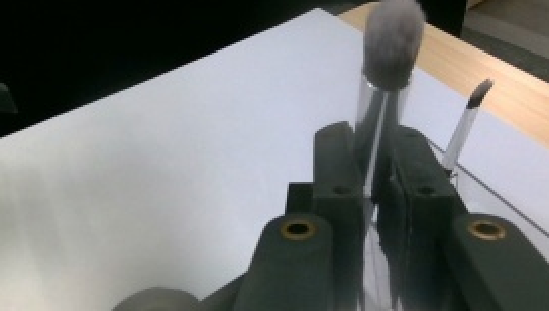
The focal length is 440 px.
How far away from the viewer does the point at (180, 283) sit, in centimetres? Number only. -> 33.8
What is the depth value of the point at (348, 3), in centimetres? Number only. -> 103.0
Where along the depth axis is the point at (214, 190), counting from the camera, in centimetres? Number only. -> 39.8
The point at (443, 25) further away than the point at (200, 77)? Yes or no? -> yes
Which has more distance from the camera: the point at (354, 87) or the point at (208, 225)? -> point at (354, 87)
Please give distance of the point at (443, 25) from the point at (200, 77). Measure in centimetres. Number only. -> 98.0
